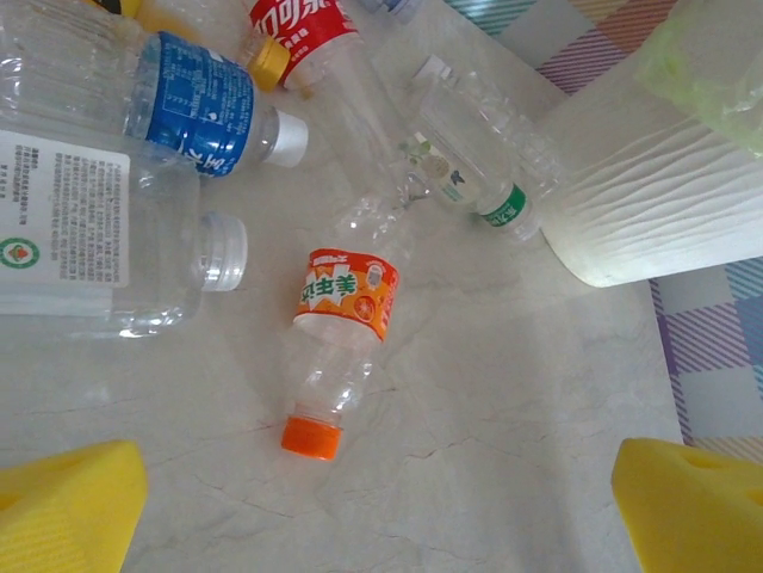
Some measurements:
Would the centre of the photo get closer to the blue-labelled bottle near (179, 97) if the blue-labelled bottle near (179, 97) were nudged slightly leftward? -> No
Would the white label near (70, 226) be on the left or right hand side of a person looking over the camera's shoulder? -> Left
